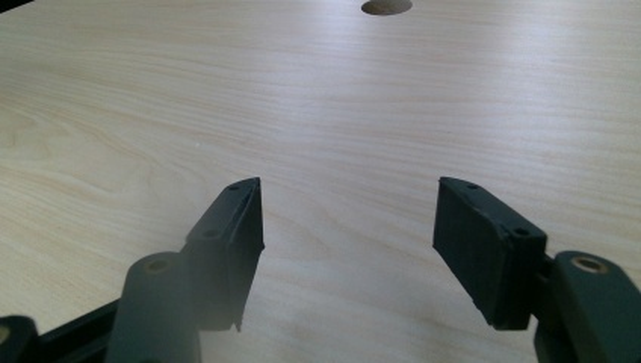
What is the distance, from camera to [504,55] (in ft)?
0.77

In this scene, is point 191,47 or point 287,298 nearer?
point 287,298

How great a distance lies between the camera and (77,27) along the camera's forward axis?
38.8 centimetres

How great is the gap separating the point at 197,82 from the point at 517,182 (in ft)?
0.76

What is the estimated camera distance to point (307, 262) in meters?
0.14

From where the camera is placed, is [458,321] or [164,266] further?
[458,321]

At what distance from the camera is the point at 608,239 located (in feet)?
0.43

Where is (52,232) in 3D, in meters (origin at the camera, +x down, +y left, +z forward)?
(0.026, 0.137, 0.167)

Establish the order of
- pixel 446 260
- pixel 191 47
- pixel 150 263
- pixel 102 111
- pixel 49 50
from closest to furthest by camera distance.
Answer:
pixel 150 263
pixel 446 260
pixel 102 111
pixel 191 47
pixel 49 50

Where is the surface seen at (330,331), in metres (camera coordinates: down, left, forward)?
(0.055, -0.004, 0.119)

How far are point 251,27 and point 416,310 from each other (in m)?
0.30

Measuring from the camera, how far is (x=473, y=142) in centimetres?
17.8

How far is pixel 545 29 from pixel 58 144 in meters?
0.37

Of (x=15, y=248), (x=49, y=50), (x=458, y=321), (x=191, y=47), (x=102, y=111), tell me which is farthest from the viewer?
(x=49, y=50)

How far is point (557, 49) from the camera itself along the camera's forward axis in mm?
233

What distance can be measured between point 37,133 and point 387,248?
25.7 cm

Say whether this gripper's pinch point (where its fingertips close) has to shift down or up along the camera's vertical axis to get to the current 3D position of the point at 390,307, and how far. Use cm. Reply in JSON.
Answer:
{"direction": "down", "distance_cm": 4.1}

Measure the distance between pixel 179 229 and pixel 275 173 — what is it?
0.06 m

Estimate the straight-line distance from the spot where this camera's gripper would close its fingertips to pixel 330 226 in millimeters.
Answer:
41

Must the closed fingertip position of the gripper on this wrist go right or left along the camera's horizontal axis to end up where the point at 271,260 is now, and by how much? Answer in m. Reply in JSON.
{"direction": "left", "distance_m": 0.030}

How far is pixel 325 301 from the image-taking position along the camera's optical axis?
5.00 inches

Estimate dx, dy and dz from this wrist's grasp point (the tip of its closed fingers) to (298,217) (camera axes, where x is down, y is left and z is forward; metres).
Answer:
(0.011, 0.019, 0.044)

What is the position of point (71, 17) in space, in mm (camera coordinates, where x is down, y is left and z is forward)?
(-210, 319, 419)

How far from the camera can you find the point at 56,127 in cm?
23.6

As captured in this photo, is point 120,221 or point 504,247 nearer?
point 504,247

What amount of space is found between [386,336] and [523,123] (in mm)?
144

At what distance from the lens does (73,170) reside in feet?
0.66
